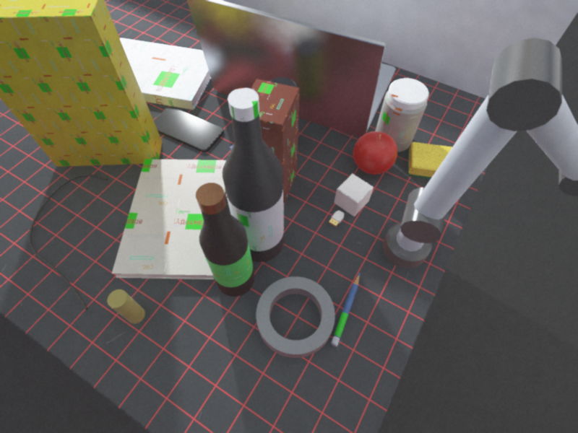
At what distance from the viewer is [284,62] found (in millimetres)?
657

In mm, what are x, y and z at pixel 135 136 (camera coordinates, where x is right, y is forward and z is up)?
(-268, 646, 139)

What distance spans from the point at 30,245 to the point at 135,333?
0.811ft

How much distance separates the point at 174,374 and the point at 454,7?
872 millimetres

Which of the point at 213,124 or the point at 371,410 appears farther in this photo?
the point at 213,124

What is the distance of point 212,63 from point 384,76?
0.377 m

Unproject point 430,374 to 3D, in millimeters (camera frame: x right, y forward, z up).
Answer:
(494, 1296, -552)

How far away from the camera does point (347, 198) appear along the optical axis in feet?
2.049

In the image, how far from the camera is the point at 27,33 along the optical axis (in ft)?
1.579

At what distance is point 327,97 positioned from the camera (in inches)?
27.06

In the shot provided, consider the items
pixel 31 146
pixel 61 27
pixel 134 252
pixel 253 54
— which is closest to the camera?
pixel 61 27

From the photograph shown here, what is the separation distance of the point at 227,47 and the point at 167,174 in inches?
10.19

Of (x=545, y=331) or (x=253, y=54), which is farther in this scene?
(x=545, y=331)

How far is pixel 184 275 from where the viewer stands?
0.578 meters

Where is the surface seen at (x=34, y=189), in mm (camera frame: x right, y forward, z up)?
(-464, 676, 49)

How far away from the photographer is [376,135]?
654mm

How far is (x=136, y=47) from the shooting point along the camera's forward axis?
0.860 m

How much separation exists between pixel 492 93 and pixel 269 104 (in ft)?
0.937

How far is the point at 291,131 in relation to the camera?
0.557 metres

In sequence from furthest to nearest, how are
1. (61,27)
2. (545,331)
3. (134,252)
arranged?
(545,331) > (134,252) > (61,27)

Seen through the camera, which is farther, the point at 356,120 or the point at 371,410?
the point at 356,120

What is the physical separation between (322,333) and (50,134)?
0.559m

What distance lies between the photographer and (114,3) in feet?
3.290
